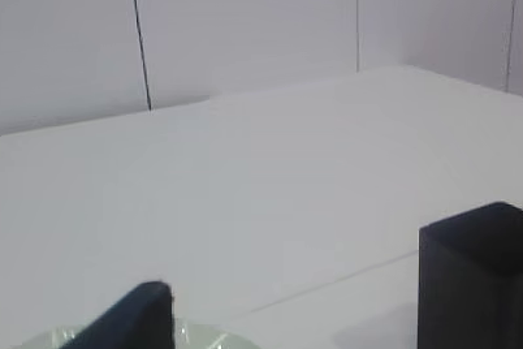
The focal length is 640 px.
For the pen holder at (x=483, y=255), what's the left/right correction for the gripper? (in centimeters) Approximately 8.1 cm right.
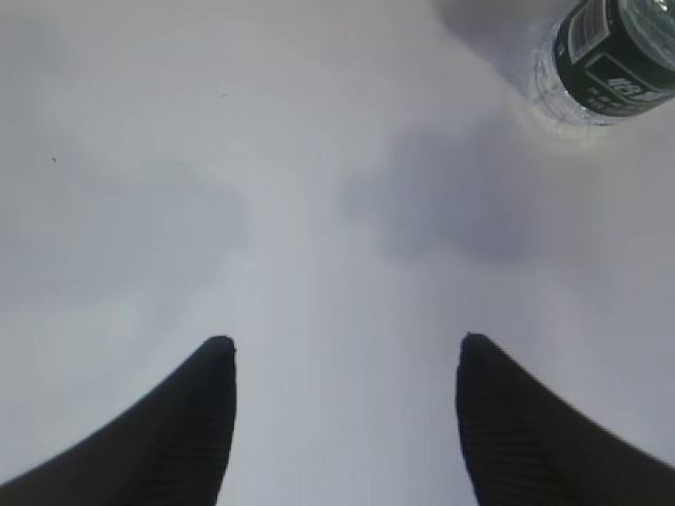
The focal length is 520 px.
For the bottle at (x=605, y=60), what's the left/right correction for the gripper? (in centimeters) Approximately 10.3 cm right.
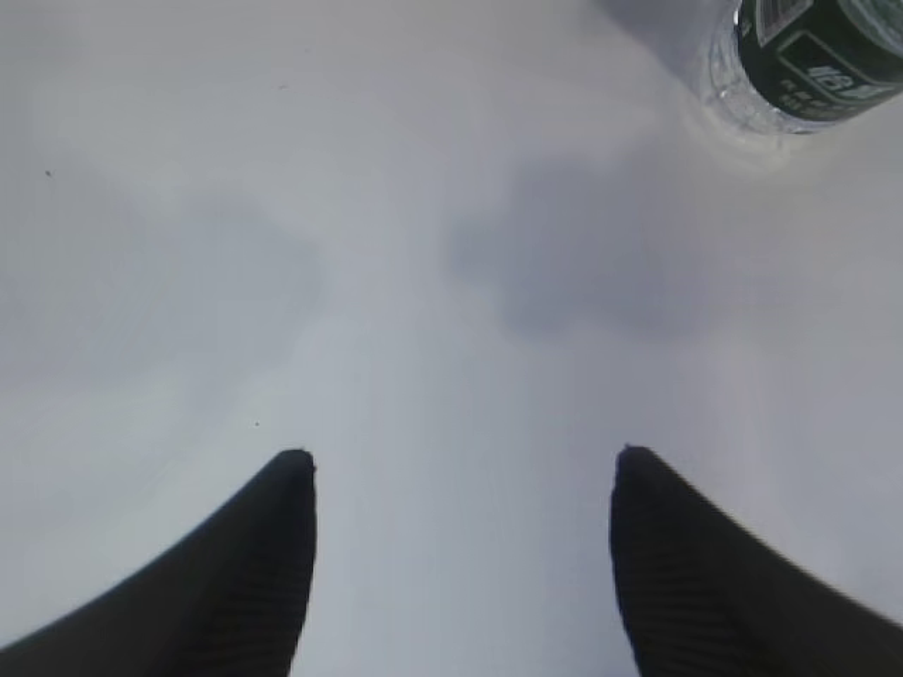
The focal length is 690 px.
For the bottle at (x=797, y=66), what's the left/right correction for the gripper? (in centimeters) Approximately 10.2 cm right.
